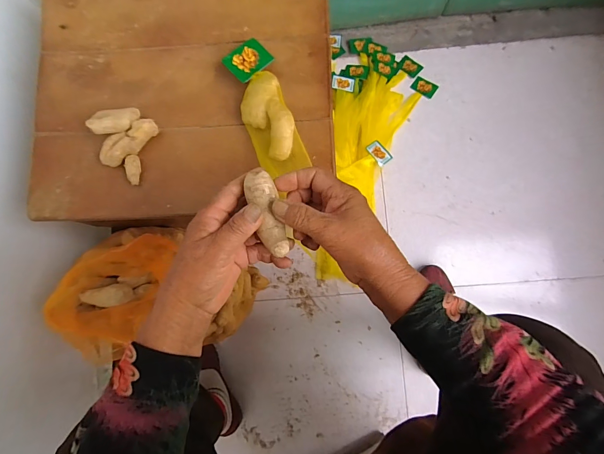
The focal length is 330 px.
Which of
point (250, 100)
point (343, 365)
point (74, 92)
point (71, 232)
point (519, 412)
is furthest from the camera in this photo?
point (343, 365)

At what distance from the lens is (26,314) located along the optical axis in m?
0.49

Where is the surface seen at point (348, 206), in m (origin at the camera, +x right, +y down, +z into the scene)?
(0.040, -0.017, 0.285)

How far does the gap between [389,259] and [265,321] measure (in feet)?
1.90

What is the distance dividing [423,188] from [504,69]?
0.38 meters

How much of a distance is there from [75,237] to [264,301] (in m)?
0.41

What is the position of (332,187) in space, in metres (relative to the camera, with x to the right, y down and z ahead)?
(0.027, -0.035, 0.295)

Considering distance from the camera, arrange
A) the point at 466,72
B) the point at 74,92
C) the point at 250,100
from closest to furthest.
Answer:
the point at 250,100 < the point at 74,92 < the point at 466,72

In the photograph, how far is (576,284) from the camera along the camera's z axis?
0.78 m

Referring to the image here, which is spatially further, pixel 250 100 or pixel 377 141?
pixel 377 141

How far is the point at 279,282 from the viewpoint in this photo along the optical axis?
797mm

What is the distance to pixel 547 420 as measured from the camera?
24.0 centimetres

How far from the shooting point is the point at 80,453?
0.865 feet

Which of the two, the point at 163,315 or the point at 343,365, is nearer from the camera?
the point at 163,315

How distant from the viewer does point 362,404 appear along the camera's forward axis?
2.456 feet

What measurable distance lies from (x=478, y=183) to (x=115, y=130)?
779mm

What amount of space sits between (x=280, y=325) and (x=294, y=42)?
0.59m

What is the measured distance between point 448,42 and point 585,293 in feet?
2.28

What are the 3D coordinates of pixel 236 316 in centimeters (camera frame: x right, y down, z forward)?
(-12.5, 17.2, 64.2)

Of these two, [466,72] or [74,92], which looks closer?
[74,92]

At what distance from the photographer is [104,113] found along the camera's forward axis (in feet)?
1.35

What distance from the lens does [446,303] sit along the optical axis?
27.2 cm

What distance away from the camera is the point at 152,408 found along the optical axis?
26.4 centimetres
